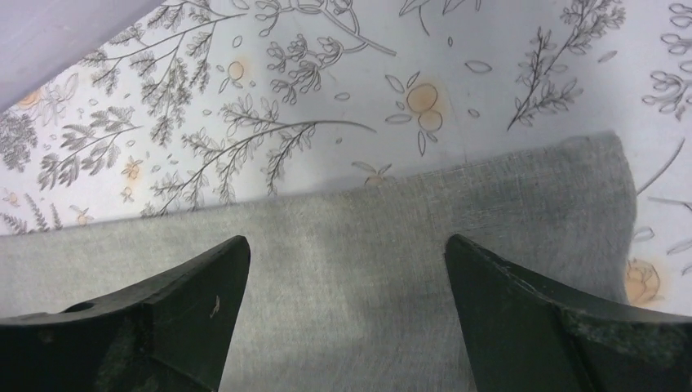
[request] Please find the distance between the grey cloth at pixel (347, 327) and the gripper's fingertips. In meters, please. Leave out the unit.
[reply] 0.054
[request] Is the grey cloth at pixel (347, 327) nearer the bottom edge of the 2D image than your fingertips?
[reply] yes
